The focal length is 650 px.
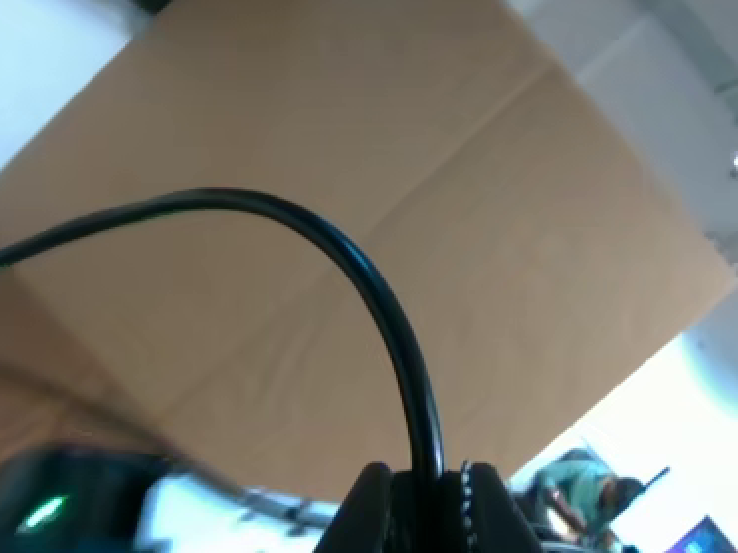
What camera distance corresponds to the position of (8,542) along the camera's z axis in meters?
0.237

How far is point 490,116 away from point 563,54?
2.750 m

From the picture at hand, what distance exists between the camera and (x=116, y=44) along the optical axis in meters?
0.917

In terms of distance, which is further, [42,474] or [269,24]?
[269,24]

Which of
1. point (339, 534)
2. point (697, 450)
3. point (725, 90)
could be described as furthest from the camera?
point (697, 450)

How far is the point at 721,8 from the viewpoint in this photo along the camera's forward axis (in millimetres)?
2914

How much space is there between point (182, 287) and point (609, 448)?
3.178 metres

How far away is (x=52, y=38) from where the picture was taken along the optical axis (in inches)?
32.21

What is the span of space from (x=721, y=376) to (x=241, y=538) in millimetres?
3750

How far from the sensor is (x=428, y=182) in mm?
901

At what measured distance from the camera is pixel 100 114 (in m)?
0.942

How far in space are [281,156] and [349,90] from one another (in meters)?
0.131

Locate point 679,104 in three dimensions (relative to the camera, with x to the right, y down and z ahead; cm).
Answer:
(164.1, -91.0, 325.7)

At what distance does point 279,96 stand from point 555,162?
0.394 m

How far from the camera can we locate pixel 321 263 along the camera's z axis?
3.070 feet

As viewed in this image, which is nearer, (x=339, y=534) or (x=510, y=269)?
(x=339, y=534)

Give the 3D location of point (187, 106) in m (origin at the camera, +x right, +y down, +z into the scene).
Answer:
(-0.249, -0.237, 0.926)

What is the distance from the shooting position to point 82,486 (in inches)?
10.58

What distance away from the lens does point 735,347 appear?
11.078 ft

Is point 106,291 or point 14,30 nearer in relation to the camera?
point 14,30

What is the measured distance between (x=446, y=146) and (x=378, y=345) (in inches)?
11.78

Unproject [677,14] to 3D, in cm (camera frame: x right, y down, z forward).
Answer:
(155.5, -132.0, 309.8)

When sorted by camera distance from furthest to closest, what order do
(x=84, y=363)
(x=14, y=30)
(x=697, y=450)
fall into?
(x=697, y=450), (x=84, y=363), (x=14, y=30)
